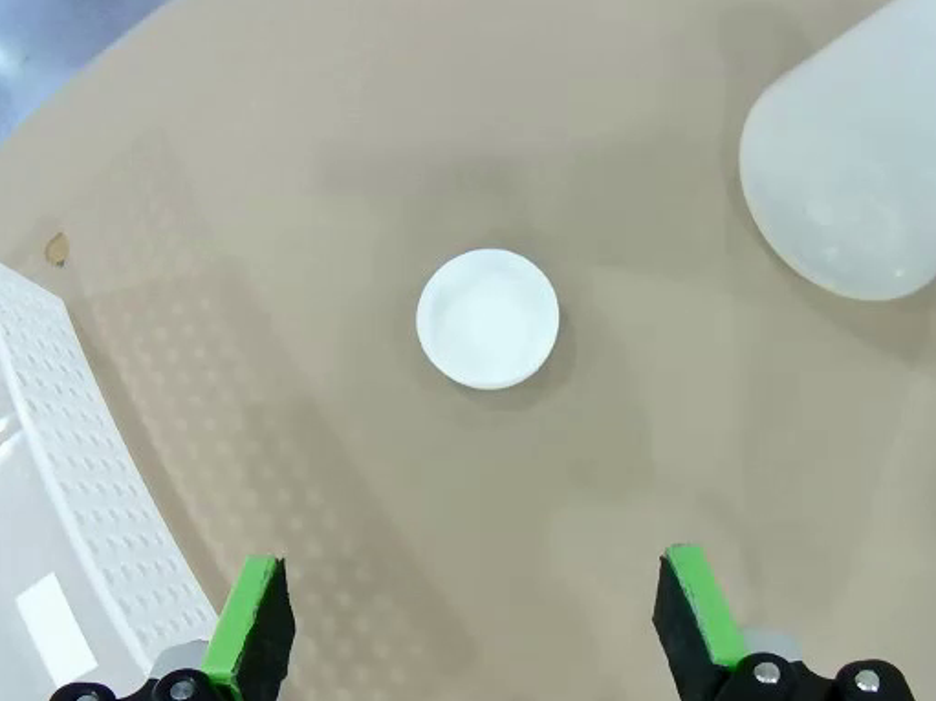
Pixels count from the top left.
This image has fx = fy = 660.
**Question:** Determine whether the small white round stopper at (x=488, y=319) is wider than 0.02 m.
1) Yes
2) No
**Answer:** 1

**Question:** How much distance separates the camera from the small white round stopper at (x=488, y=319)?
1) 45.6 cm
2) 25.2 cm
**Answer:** 2

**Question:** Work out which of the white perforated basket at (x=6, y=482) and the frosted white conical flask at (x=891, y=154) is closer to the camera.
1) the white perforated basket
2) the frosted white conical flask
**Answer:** 2

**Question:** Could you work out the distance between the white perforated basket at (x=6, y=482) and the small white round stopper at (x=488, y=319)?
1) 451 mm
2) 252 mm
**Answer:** 2

